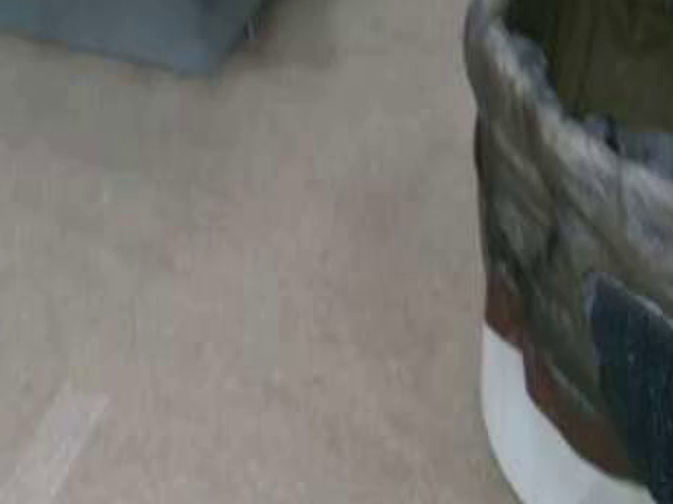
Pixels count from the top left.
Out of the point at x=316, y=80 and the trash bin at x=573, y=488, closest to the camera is the trash bin at x=573, y=488.
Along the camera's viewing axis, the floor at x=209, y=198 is 710 mm out.
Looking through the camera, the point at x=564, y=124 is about 325 mm away.
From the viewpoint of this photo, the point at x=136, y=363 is 593 mm away.
